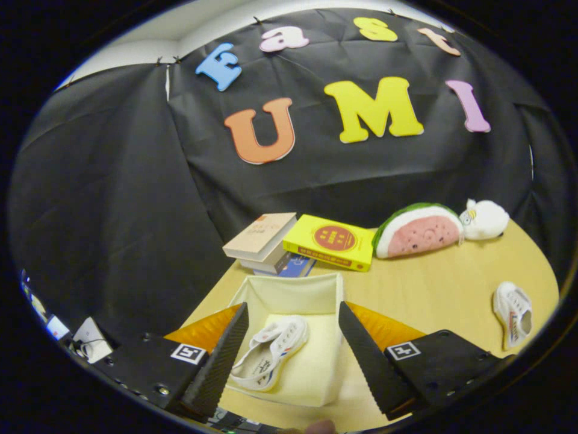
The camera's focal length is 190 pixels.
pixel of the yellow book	(330, 241)
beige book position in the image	(261, 235)
